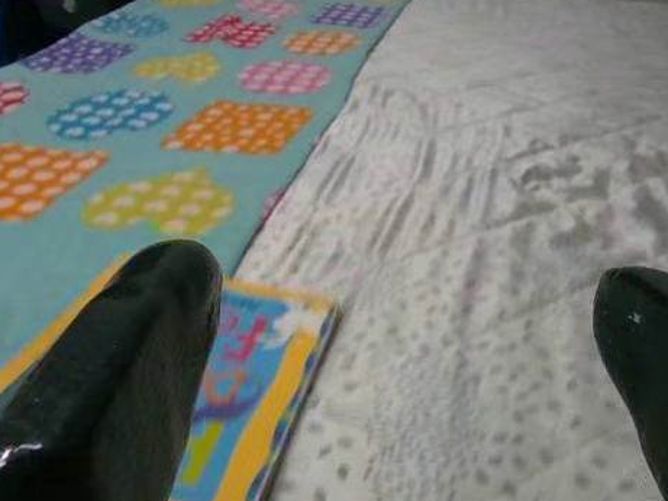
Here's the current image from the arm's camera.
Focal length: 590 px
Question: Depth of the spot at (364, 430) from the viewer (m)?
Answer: 0.33 m

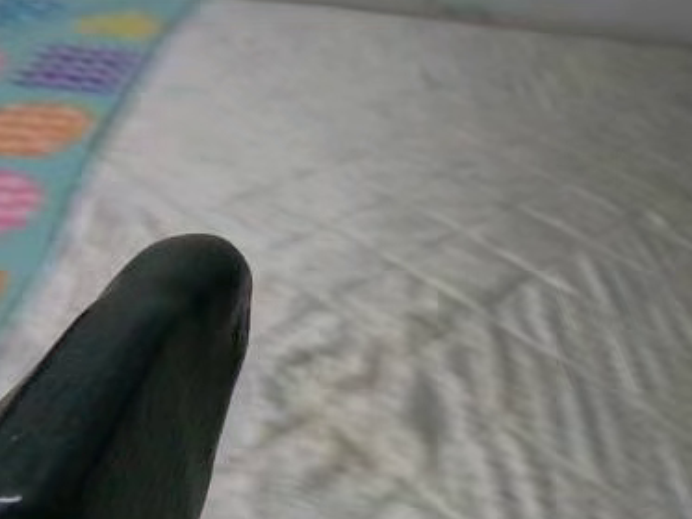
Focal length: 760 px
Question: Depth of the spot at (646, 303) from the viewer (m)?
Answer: 0.71 m

